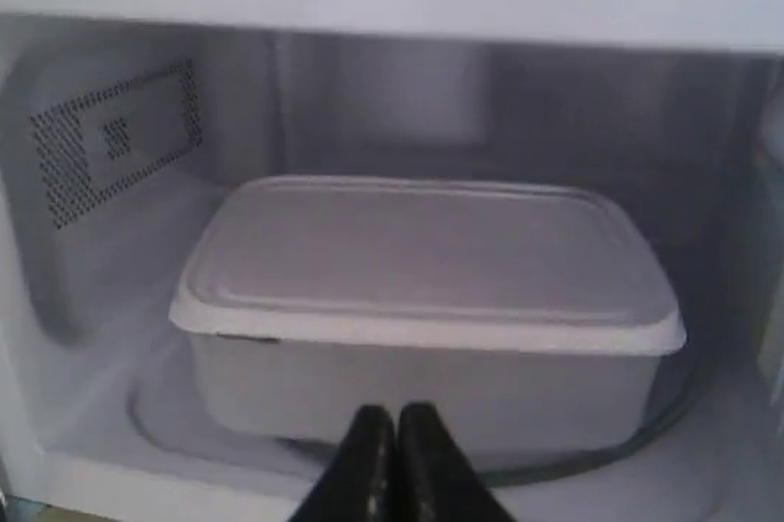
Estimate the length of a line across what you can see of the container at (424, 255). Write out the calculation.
True span ~ 18.0 cm
Edge pixels: (170, 308), (684, 337)
Span in pixels = sqrt((684 - 170)**2 + (337 - 308)**2) = 515 px
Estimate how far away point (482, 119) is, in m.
0.503
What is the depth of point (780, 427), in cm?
24.9
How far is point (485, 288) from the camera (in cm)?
27.1
